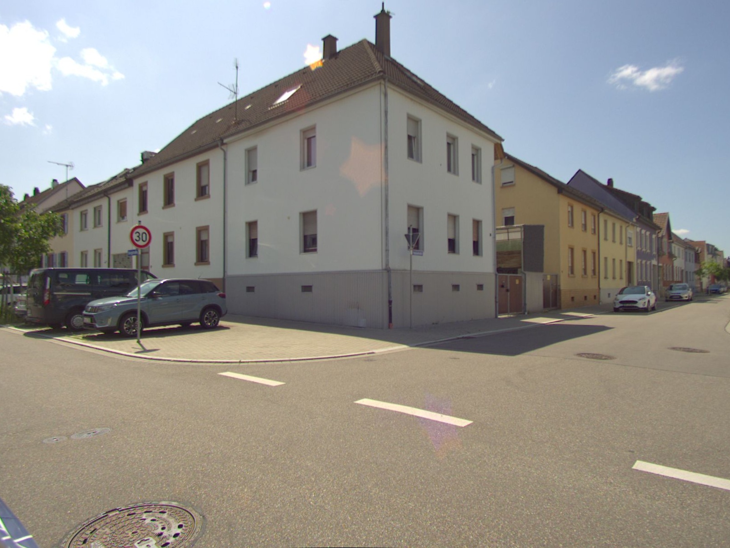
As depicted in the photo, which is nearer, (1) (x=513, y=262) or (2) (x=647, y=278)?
(1) (x=513, y=262)

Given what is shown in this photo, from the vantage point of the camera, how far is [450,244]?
59.4 ft

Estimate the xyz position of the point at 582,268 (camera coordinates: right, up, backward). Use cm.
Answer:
(1426, 36, -3051)

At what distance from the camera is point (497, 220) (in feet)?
67.2

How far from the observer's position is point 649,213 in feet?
167

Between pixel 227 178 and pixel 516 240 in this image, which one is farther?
pixel 516 240

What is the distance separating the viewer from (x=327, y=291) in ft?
51.7

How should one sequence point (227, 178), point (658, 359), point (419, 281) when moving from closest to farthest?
point (658, 359)
point (419, 281)
point (227, 178)

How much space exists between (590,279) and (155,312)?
94.3 feet

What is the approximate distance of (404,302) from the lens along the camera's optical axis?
15046mm

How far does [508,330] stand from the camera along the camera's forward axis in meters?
16.2

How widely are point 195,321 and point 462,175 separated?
1148cm

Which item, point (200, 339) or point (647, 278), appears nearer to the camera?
point (200, 339)

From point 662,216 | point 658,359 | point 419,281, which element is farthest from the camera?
point 662,216

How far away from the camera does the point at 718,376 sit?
7.87 m

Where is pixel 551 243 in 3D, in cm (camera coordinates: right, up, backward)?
(1113, 179, -2766)

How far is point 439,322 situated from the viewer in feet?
54.5

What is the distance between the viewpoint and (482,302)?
19284 mm

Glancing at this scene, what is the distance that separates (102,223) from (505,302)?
25.7m

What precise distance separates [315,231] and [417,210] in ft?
12.3

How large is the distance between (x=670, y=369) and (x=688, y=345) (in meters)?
4.57

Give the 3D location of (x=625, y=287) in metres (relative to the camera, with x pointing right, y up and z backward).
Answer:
(22.24, -1.13, -39.89)

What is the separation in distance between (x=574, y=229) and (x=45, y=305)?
1105 inches
